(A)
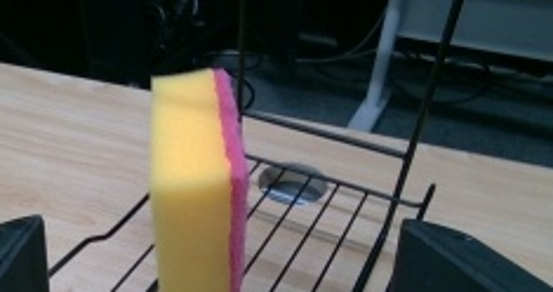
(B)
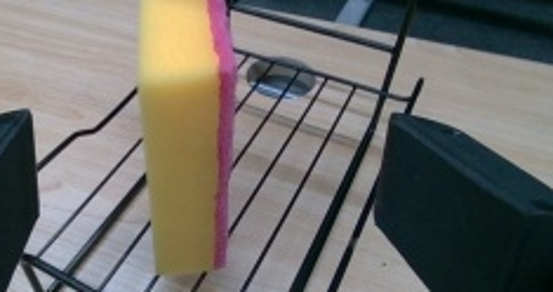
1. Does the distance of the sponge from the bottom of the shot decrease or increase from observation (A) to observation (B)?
Increase
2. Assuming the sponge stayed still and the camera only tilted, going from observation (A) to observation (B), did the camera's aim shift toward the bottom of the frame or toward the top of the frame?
Toward the bottom of the frame
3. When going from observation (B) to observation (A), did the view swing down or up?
Up
